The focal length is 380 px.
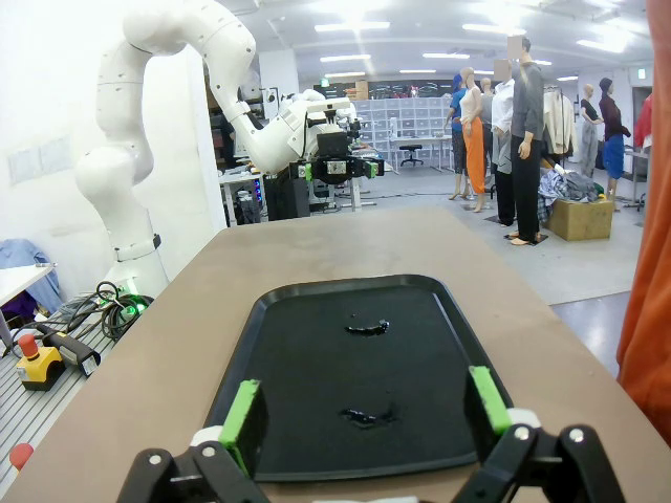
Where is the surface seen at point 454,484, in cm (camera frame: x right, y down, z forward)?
(8.6, 15.1, 22.2)

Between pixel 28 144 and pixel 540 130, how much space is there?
357.8 centimetres

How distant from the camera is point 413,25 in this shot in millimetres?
4293

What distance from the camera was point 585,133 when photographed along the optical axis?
3977 mm

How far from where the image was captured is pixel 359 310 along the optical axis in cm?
47.0

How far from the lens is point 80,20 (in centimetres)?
146.1

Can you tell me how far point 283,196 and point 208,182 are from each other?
48.77 inches

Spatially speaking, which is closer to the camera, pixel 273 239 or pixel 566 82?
pixel 273 239

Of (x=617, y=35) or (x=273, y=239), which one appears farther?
(x=617, y=35)

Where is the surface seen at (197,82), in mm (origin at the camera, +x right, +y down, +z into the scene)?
(-686, -953, 1773)

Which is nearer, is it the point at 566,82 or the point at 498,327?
the point at 498,327

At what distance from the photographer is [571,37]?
155.04 inches

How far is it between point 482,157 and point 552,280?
201.9 cm

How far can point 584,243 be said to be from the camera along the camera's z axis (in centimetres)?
280.3

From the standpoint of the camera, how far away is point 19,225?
1892mm

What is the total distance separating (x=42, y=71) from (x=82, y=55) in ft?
1.039

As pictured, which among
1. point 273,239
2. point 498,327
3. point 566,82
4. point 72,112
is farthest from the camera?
point 566,82

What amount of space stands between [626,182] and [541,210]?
2864 millimetres

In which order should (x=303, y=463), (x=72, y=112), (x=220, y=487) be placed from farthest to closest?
(x=72, y=112) → (x=303, y=463) → (x=220, y=487)

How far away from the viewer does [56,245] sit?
76.95 inches

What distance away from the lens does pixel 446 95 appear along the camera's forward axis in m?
5.266

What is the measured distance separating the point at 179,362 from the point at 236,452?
345mm

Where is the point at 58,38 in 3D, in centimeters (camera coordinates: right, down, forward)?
(-152.9, -127.7, 148.5)
